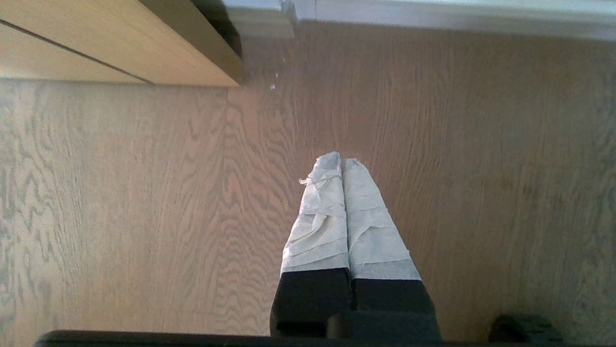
Q: Give me the depth of the tan cabinet located at column 96, row 43.
A: Somewhere near 12.2 in.
Q: How far is the wood floor located at column 121, row 193 located from the spot at column 597, row 218?
A: It comes to 33.0 in.
Q: If I'm looking through this camera, how far away is the wood floor located at column 121, row 193?
A: The depth is 21.5 in.
Q: Would you say the spot at column 499, row 226 lies more than 30 in from where the camera is?
A: No
Q: For this image, determine the depth of the spot at column 411, row 158.
A: The camera is 21.1 in from the spot at column 411, row 158.
Q: Tell me the distance between the camera and the spot at column 597, row 218.
A: Its depth is about 21.2 in.
Q: Work out how far the spot at column 566, row 73 is from the camera's viewpoint.
A: Around 20.4 in.
